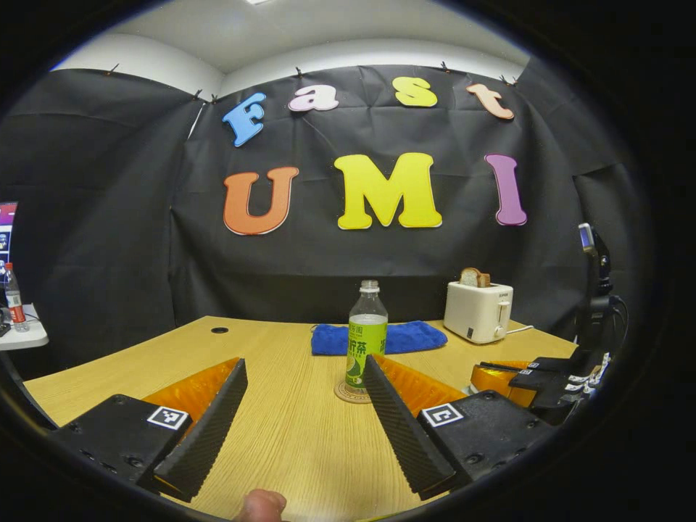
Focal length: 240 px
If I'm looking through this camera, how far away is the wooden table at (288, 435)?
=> approx. 19.4 centimetres
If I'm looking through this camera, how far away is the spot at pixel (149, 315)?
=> approx. 58.6 centimetres
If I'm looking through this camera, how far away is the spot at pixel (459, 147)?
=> approx. 71.8 centimetres
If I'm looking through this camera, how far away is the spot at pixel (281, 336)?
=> approx. 56.6 centimetres
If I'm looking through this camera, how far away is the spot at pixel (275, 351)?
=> approx. 45.6 centimetres
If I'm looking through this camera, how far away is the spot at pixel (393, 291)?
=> approx. 68.6 centimetres
